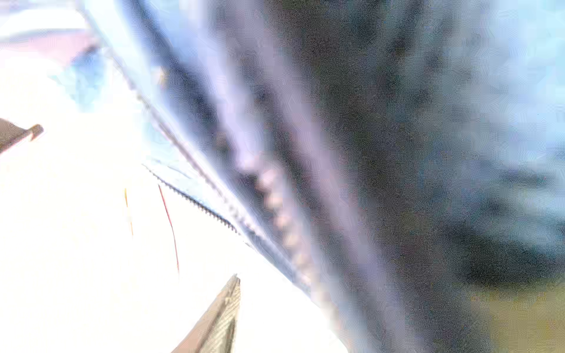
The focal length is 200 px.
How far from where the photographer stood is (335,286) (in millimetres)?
89

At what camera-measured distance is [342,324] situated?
0.085m

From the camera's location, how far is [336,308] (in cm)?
8.9

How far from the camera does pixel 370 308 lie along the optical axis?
85 millimetres

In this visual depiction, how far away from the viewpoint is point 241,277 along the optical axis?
0.534 ft

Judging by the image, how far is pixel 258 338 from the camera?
159mm

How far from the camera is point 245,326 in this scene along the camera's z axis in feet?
0.538

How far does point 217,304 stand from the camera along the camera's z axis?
0.076 m

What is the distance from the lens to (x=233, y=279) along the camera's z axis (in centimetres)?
9.2
